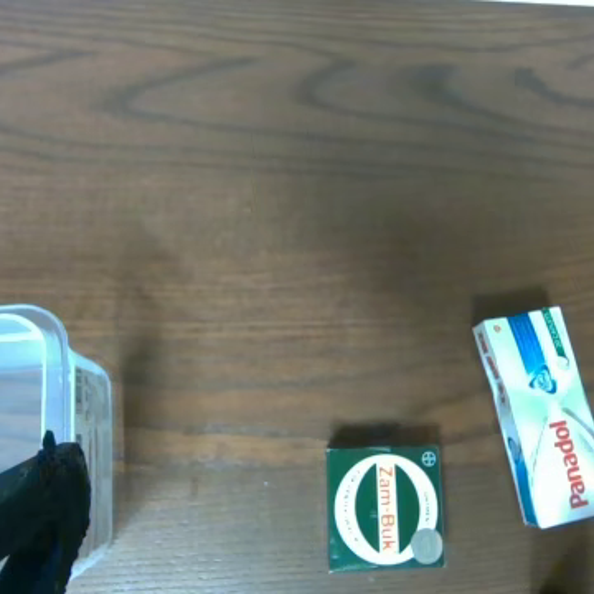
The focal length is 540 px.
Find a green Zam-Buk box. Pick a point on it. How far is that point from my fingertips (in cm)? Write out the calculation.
Where the fingertips would meet: pixel (350, 491), depth ~ 9.5 cm
Green Zam-Buk box: pixel (383, 479), depth ~ 29.0 cm
Forward = object depth - fingertip depth = 29.0 - 9.5 = 19.5 cm
Right of the fingertips ~ 1.8 cm
Down from the fingertips ~ 6.5 cm
Straight-line distance = sqrt(forward**2 + right**2 + down**2) = sqrt(19.5**2 + 1.8**2 + 6.5**2) = 20.6 cm
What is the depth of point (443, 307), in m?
0.348
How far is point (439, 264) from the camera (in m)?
0.356
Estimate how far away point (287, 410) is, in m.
0.321
